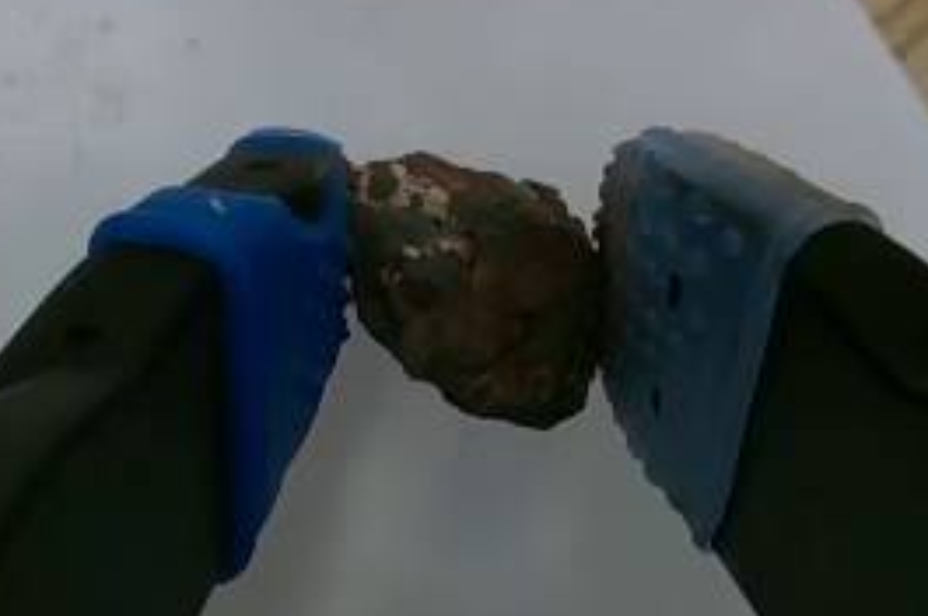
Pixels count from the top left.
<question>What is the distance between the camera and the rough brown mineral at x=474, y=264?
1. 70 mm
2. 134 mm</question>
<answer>2</answer>
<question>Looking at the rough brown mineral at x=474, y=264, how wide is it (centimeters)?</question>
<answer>2.5 cm</answer>
